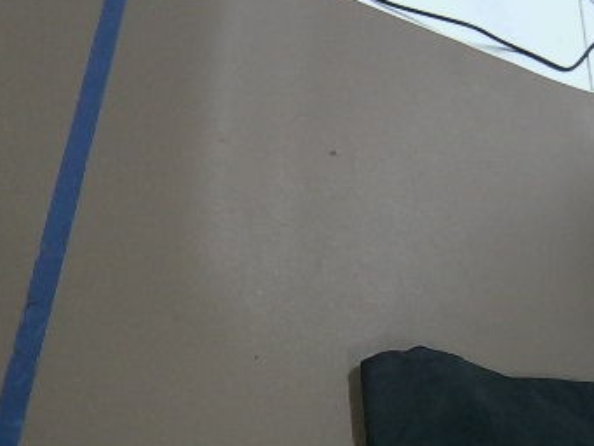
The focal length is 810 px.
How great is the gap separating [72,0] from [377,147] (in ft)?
0.54

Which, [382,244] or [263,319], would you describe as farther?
[382,244]

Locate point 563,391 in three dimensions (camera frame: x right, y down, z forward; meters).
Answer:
(0.137, 0.086, 0.402)

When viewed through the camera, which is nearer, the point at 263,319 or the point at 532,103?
the point at 263,319

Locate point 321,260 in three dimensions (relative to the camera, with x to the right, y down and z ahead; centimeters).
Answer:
(1.2, 1.8, 39.1)

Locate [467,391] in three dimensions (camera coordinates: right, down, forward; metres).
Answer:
(0.080, 0.079, 0.370)

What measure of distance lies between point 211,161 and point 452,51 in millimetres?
189

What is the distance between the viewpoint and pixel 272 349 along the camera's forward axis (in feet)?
1.17

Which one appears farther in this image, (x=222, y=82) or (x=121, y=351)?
(x=222, y=82)

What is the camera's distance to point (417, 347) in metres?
0.38

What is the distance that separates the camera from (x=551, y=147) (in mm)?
495

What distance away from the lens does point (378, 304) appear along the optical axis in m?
0.39

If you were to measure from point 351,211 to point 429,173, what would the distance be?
2.39 inches

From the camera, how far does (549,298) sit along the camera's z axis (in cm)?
43.5

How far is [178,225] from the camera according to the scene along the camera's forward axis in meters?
0.37

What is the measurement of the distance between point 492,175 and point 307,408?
0.626 feet

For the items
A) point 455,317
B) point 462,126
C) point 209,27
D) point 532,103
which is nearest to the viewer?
point 455,317

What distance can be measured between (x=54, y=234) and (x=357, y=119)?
6.91 inches

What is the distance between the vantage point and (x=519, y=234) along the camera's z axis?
1.476 feet

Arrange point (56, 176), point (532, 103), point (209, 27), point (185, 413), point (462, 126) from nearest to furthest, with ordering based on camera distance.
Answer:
point (185, 413) → point (56, 176) → point (209, 27) → point (462, 126) → point (532, 103)

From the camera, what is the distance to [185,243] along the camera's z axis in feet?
1.21

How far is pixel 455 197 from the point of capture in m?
0.45
